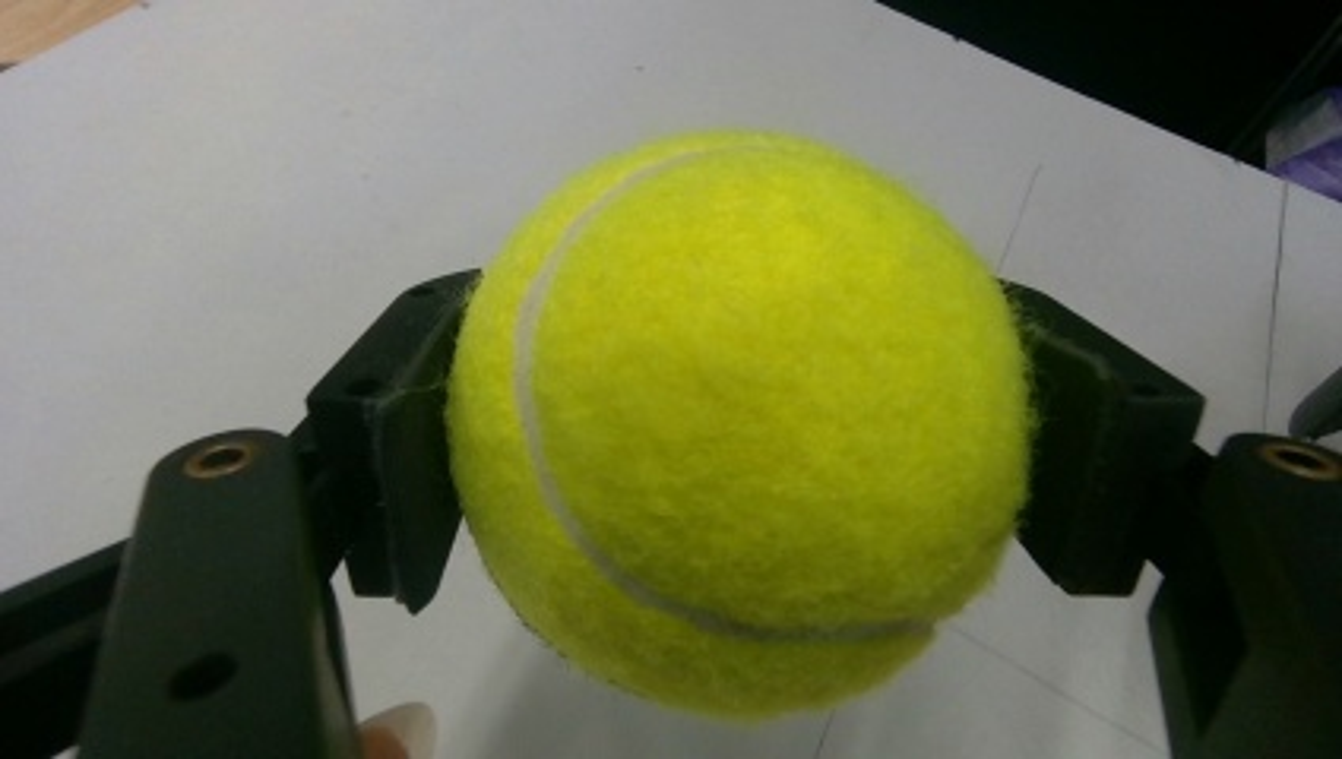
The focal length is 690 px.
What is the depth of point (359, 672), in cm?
14.4
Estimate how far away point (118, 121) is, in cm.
21.1
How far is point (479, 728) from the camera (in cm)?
14.3
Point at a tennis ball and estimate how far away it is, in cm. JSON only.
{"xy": [739, 387], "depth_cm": 4.9}
